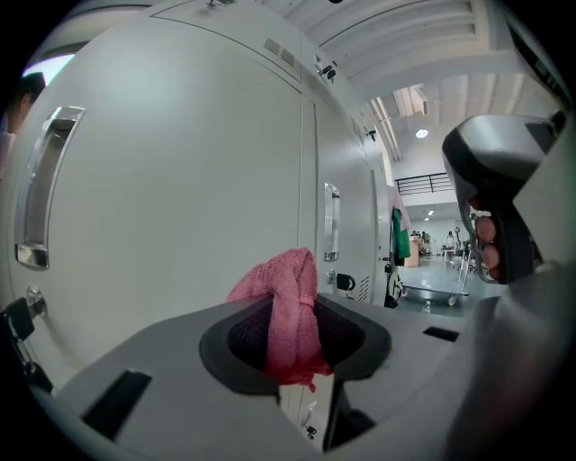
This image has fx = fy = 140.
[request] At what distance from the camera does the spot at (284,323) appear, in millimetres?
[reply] About 80 millimetres.
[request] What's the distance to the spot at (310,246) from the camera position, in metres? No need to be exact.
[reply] About 0.16 metres.
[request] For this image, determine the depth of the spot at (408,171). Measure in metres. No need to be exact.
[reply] About 4.53 metres.
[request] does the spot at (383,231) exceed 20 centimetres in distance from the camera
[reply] Yes.
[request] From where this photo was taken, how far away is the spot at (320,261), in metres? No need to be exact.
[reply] About 0.17 metres.
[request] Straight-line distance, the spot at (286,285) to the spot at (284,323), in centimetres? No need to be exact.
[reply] About 3 centimetres.
